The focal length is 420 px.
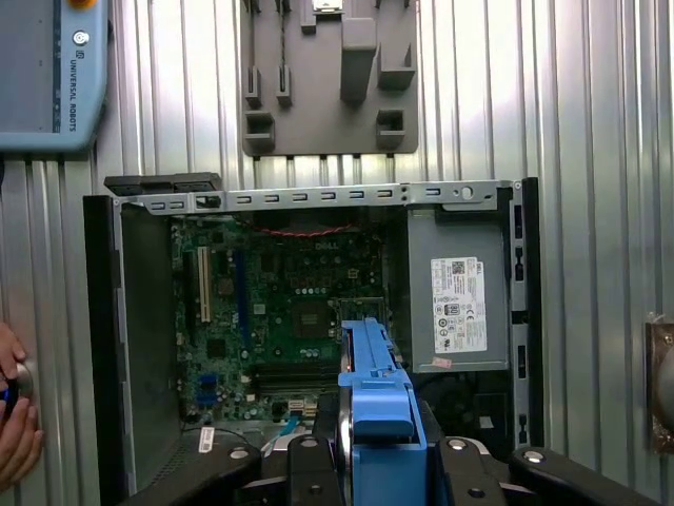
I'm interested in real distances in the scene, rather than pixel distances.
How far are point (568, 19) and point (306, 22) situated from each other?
1.018ft

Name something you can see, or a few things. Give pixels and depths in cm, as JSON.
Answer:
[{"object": "pendant", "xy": [47, 63], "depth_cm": 46.4}, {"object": "motherboard", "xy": [275, 306], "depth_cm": 48.3}, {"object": "white label", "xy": [458, 306], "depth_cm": 34.0}, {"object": "blue rail", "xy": [374, 395], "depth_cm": 12.5}, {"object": "grey fixture plate", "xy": [328, 74], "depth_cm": 48.5}]

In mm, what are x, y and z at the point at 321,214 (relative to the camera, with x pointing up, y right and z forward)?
(36, -12, 338)

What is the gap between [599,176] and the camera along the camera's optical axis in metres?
0.493

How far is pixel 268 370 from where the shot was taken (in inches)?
18.94

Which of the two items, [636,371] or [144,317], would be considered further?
[636,371]

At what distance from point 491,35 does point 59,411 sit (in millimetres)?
696

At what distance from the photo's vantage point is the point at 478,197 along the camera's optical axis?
12.72 inches

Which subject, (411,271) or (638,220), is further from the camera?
(638,220)

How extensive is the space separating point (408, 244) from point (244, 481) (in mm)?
262

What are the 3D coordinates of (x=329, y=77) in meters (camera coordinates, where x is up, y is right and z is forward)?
(0.212, -0.009, 0.485)

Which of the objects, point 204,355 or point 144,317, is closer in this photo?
point 144,317

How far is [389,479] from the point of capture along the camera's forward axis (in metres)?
0.112

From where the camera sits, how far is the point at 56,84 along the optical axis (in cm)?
46.4

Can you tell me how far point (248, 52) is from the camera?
47.4 centimetres

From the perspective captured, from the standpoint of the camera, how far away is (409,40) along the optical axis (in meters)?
0.485

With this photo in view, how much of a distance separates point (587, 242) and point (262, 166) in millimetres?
398

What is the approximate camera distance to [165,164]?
49.5 cm
